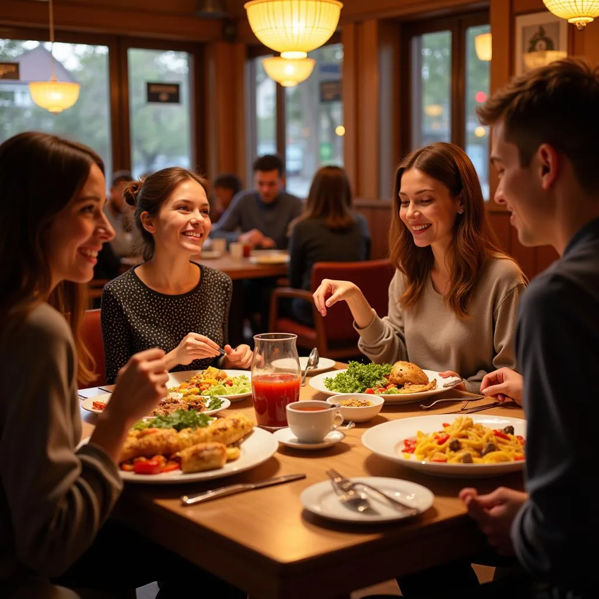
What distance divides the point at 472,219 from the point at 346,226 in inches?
104

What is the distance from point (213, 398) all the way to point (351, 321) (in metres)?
2.65

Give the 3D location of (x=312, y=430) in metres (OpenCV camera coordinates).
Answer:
(0.03, 0.27, 1.74)

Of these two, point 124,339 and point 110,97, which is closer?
point 124,339

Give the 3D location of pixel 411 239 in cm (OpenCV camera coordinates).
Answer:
(37, -20, 277)

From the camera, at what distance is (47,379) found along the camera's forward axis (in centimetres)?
135

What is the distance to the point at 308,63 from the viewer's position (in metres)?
5.62

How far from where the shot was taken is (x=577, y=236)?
1.35 meters

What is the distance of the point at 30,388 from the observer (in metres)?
1.34

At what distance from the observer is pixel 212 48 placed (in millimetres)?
8477

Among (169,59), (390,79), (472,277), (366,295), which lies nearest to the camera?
(472,277)

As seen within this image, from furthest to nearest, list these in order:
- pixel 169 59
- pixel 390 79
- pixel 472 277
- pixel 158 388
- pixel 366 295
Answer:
pixel 169 59, pixel 390 79, pixel 366 295, pixel 472 277, pixel 158 388

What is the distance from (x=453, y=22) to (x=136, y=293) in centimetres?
487

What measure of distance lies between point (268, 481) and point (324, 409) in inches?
10.4

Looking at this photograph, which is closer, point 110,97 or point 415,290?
point 415,290

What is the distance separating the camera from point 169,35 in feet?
26.7

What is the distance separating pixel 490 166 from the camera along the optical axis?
252 inches

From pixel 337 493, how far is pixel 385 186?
6.00 m

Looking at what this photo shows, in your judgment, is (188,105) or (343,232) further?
(188,105)

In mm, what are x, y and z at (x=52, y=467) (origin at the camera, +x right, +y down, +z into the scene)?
(-390, 264, 1325)

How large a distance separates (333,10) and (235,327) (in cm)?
211

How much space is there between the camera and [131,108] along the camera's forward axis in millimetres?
8250

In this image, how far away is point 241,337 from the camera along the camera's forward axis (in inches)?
216
